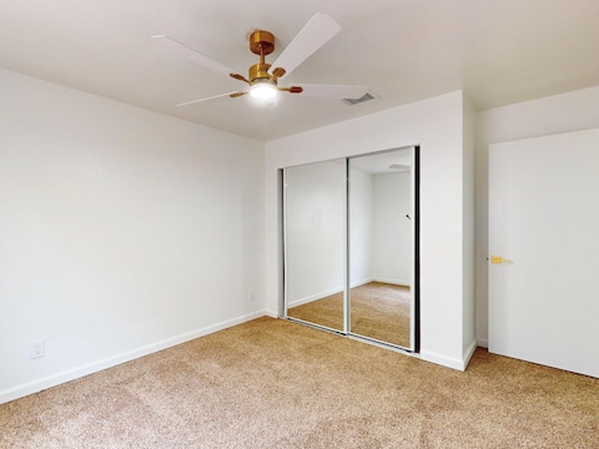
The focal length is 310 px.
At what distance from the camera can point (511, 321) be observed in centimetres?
311

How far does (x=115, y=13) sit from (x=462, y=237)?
3.01 metres

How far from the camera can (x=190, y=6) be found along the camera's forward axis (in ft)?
5.20

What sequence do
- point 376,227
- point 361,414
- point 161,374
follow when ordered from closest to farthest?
point 361,414 → point 161,374 → point 376,227

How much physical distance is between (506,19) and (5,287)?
376 cm

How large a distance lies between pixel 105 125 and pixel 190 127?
897 millimetres

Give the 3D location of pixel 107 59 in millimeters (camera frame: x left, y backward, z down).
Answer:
(1350, -2065, -1160)

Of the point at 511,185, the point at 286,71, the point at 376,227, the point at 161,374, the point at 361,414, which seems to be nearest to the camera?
the point at 286,71

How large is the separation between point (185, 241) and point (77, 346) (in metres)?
1.36

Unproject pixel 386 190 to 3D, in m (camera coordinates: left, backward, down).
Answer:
(-0.95, -3.55, -0.39)

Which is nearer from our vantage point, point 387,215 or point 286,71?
point 286,71

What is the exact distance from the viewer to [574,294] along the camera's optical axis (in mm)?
2854

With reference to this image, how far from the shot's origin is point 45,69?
7.10 ft

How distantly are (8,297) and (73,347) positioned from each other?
26.0 inches

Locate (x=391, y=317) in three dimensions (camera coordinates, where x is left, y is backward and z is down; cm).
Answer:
(-101, -356, 104)

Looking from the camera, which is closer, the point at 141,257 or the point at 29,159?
the point at 29,159

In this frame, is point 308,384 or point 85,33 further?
point 308,384

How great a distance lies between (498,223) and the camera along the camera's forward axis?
317 centimetres

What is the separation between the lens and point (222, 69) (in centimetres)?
166

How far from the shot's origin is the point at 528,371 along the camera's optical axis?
2850 millimetres

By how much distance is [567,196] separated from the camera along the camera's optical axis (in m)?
2.86

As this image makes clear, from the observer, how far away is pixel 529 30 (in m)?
1.96

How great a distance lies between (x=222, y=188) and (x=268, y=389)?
91.6 inches
